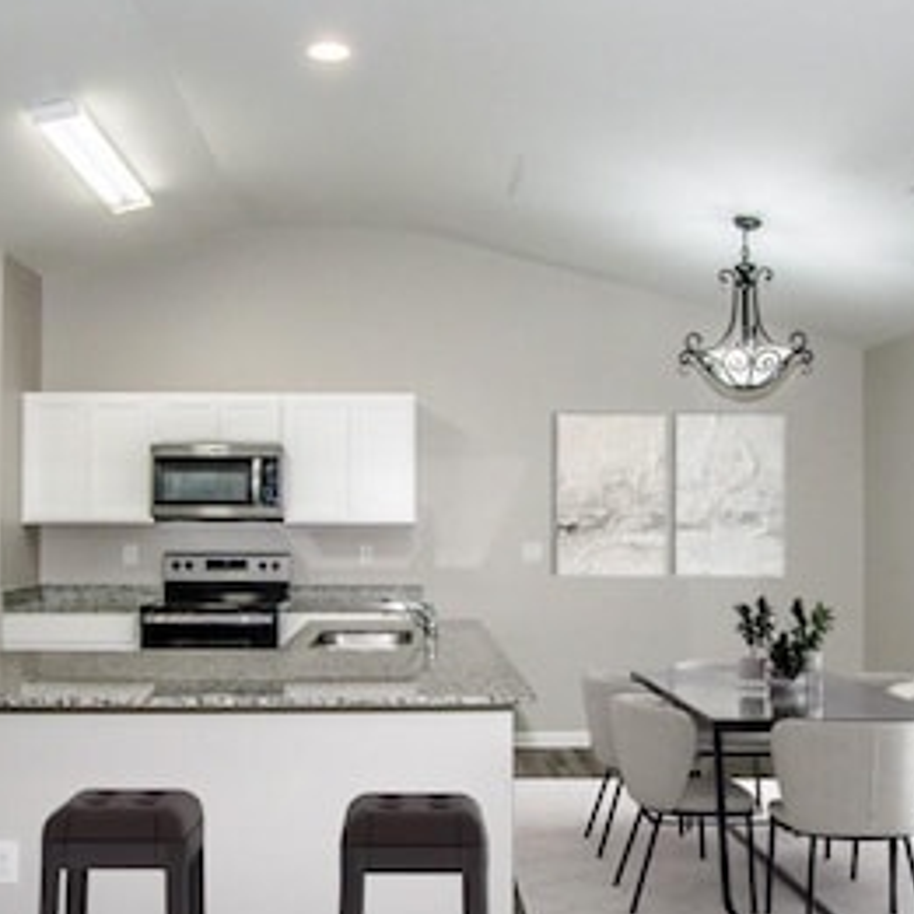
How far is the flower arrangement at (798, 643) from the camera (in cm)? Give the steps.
Endpoints: (796, 596), (796, 678)
True size ≈ 29.0 cm
Apparent size = 678 - 596 = 82 px
Focal length ≈ 1270 px
Distance = focal length · true size / apparent size = 1270 · 29.0 / 82 = 449.1 cm
